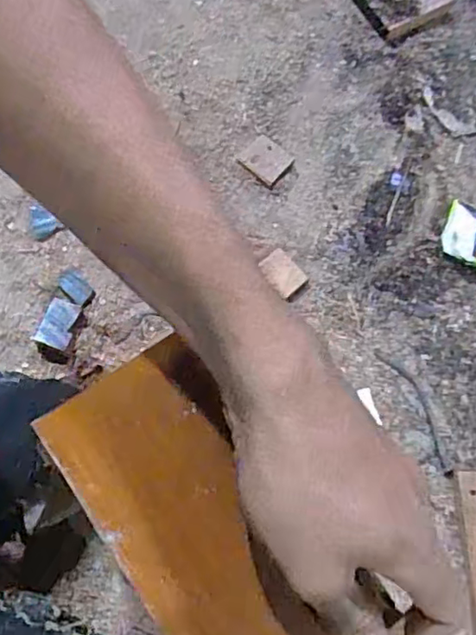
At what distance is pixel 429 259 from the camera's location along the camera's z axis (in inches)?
19.65

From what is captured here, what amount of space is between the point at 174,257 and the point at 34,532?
28.3cm

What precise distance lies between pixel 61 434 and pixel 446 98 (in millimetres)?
484

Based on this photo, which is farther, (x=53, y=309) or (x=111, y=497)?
(x=53, y=309)

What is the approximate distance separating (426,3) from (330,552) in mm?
566

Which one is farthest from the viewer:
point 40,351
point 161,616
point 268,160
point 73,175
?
point 268,160

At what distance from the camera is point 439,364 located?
18.56 inches

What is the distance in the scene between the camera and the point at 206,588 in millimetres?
247

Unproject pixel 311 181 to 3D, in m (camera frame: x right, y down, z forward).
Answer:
(0.064, -0.122, 0.522)

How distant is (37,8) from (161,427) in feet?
0.557

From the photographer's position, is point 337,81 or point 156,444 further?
point 337,81

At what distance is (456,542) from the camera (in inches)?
16.83

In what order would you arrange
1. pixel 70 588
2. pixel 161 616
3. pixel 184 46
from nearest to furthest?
pixel 161 616 < pixel 70 588 < pixel 184 46

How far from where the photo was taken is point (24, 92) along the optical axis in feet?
0.647

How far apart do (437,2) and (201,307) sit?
1.768 ft

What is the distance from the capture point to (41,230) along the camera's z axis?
1.590 ft

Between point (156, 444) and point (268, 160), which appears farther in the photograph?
point (268, 160)

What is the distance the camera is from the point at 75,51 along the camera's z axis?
199 millimetres

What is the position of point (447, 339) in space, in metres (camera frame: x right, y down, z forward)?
(0.163, 0.016, 0.479)

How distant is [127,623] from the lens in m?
0.397

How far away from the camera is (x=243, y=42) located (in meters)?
0.582

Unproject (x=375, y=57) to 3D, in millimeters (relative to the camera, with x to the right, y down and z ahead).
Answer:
(134, -258, 578)

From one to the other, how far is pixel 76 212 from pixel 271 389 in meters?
0.100
